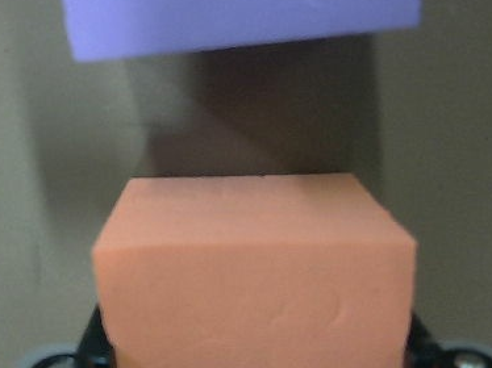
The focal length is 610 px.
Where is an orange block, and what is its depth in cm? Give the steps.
Location: (255, 293)
Opposite edges: (105, 324), (408, 324)
Apparent span = 408 - 105 = 303 px
Actual span: about 5.9 cm
Distance from the camera = focal length * actual span / apparent span = 610 * 5.9 / 303 = 11.9 cm
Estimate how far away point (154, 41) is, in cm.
10.5
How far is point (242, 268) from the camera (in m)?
0.117
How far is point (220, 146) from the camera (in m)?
0.165
